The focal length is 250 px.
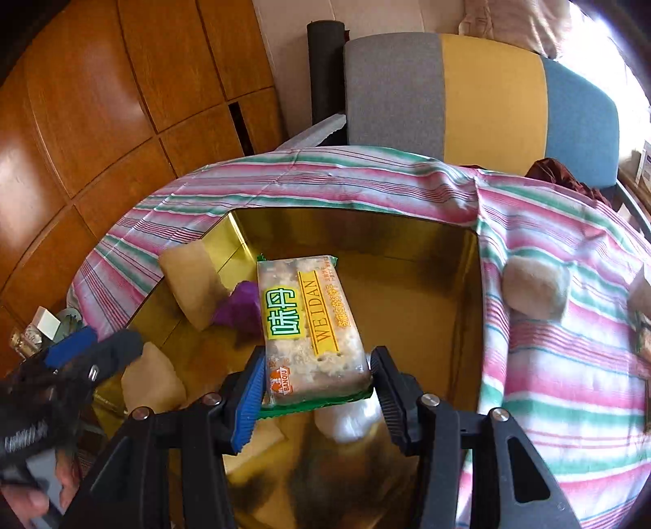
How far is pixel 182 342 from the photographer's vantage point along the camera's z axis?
0.225 meters

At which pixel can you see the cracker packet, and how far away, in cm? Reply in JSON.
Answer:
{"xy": [303, 318], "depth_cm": 12.5}

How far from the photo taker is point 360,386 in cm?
10.3

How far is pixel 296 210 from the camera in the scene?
0.253 m

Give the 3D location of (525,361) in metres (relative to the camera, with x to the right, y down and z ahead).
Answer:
(0.167, 0.064, 0.145)

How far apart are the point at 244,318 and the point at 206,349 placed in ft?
0.185

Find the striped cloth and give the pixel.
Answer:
(549, 366)

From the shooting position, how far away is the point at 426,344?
179 mm

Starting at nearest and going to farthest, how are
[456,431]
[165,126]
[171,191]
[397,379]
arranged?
[456,431] → [397,379] → [171,191] → [165,126]

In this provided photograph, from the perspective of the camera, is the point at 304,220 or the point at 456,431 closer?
the point at 456,431

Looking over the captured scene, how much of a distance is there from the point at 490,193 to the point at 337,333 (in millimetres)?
338

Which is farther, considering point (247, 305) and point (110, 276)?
point (110, 276)

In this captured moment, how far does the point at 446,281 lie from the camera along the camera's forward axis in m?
0.213

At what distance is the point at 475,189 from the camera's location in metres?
0.274

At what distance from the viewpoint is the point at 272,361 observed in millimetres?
108

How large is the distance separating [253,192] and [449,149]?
27.41 inches

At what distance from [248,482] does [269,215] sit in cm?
26.1

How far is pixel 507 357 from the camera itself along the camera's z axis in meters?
0.158

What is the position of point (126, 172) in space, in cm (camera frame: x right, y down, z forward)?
(-63.9, -36.7, 57.9)
